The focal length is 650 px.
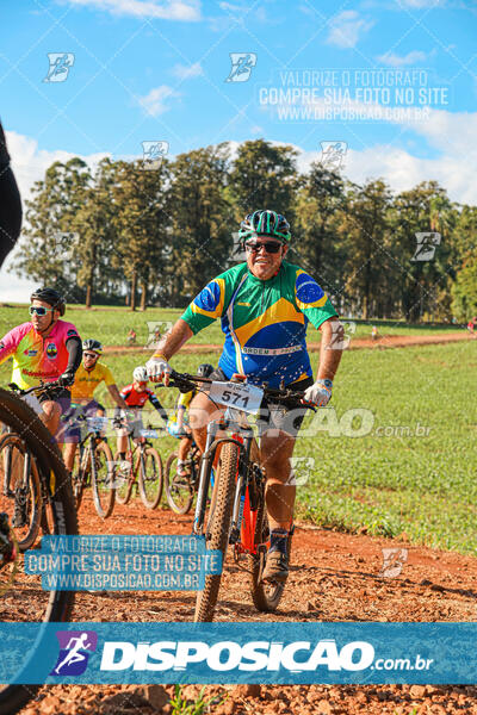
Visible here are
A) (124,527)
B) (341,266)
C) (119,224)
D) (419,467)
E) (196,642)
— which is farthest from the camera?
(341,266)

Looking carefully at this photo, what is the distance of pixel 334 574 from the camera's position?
609cm

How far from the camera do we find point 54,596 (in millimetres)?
2545

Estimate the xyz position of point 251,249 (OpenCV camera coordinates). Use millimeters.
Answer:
(88, -755, 4527)

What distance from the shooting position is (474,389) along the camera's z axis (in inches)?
1396

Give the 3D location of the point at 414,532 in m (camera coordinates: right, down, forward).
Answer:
(2.63, 2.61, 9.68)

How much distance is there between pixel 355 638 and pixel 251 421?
1.50 metres

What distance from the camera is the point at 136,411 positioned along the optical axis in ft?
33.2

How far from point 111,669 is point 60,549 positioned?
101 centimetres

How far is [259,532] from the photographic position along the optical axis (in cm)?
448

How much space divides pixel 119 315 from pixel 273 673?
42.3 m

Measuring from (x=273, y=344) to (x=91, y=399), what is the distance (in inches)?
206

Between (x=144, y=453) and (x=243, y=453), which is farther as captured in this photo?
(x=144, y=453)

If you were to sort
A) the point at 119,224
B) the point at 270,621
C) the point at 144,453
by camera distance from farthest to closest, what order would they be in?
the point at 119,224, the point at 144,453, the point at 270,621

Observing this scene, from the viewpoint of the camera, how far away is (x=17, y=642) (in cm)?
306

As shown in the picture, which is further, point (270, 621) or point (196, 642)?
point (270, 621)

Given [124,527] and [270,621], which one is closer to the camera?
[270,621]

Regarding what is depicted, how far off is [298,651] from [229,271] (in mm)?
2465

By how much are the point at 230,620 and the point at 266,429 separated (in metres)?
1.25

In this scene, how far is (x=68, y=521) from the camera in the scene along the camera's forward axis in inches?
103

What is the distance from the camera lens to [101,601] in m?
4.42

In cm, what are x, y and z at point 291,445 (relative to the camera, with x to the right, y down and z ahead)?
(37, 61, 450)

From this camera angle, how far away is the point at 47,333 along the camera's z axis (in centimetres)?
700
